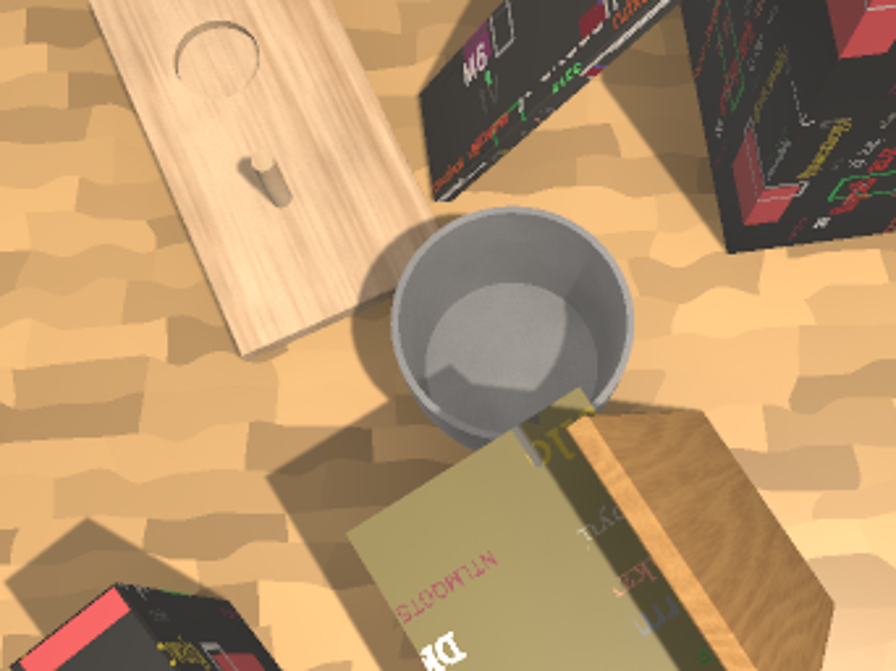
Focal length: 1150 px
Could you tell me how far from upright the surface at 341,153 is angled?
90°
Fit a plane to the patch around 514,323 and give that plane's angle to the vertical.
90°
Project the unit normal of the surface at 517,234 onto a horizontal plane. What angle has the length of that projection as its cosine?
2°
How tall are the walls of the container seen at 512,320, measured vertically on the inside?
0.05 m
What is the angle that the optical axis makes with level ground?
75°
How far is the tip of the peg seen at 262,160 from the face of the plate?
0.03 m
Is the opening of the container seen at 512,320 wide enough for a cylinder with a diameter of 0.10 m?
nope
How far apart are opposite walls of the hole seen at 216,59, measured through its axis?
0.03 m
